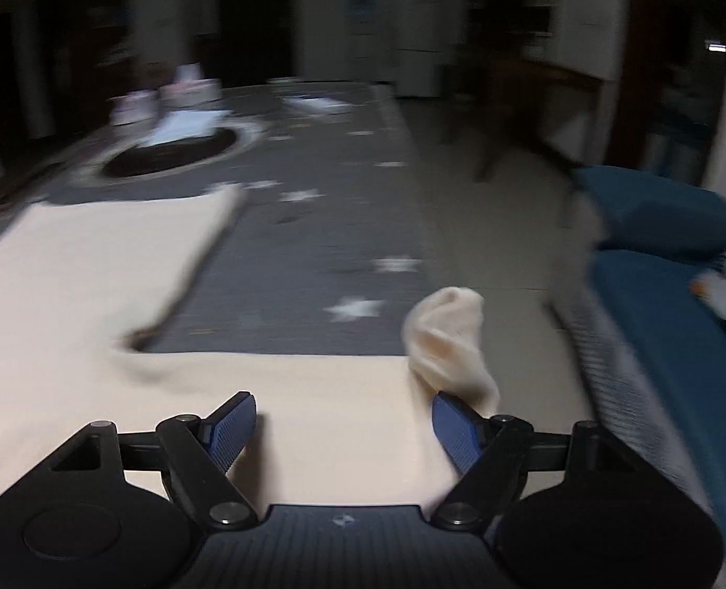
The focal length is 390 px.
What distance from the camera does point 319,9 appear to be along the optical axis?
3.76m

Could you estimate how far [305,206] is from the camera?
1.100 feet

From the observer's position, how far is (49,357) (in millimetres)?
177

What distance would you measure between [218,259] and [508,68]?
2088mm

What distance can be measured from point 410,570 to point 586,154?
2663mm

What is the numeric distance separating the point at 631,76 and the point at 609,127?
361 millimetres

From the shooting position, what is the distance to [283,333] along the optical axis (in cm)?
21.3

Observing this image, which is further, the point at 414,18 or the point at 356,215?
the point at 414,18

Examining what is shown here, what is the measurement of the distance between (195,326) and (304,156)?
302 millimetres

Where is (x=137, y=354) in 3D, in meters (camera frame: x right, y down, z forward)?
(-0.121, 0.032, 0.183)

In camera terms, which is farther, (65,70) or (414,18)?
(414,18)

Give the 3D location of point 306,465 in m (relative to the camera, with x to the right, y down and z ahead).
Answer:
(-0.022, 0.069, 0.144)

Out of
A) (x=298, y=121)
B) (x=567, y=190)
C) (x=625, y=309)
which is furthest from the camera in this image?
(x=567, y=190)

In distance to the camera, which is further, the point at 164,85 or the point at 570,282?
the point at 164,85

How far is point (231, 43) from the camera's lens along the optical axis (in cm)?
385.9

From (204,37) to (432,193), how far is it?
11.758 ft

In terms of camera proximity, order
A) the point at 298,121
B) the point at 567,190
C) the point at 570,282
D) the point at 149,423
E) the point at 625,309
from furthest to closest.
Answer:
1. the point at 567,190
2. the point at 570,282
3. the point at 625,309
4. the point at 298,121
5. the point at 149,423

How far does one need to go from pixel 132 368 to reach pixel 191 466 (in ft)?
0.44

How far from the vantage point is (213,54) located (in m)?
3.72

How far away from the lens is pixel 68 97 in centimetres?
270.2

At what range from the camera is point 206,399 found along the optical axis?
6.49 inches

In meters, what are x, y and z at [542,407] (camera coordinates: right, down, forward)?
(0.506, 0.311, 0.976)

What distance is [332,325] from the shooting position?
0.22 meters
